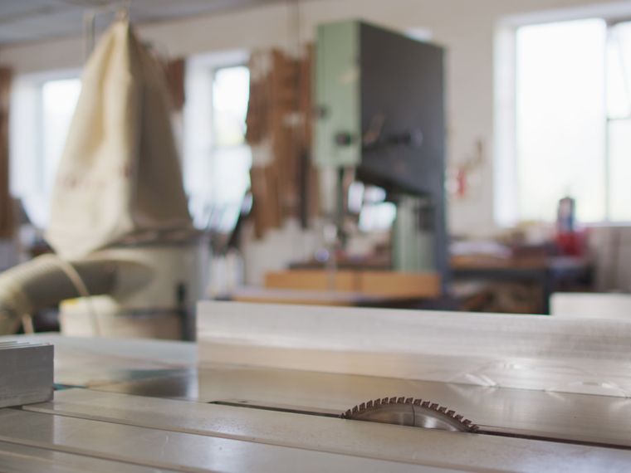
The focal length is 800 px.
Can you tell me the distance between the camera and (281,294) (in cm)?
282

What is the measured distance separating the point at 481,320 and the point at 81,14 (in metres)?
6.79

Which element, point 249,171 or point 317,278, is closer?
point 317,278

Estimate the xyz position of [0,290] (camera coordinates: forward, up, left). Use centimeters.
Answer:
(196, -13, 75)

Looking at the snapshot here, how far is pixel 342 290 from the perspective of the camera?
3070 mm

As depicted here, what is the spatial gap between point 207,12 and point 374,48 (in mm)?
4645

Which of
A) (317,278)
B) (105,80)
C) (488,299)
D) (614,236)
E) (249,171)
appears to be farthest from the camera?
(249,171)

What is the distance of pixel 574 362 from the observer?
0.90 metres

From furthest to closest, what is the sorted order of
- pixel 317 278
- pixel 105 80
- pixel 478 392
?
pixel 317 278 > pixel 105 80 > pixel 478 392

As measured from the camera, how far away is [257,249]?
683 centimetres

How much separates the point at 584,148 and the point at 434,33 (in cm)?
144

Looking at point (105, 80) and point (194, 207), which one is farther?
point (194, 207)

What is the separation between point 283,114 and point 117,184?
453 cm

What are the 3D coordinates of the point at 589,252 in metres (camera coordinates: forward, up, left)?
(5.50, -0.11, -1.92)

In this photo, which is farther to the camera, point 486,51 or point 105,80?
point 486,51

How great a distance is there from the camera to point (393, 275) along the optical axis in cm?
297

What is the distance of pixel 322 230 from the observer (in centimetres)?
649

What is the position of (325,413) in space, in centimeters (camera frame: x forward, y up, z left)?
(81, -18, -1)

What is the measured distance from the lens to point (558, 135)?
5.72 metres

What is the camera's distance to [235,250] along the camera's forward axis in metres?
6.63

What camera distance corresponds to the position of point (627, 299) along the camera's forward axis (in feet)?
6.64

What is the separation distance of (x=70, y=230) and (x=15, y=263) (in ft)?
21.2

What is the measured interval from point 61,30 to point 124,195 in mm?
6047
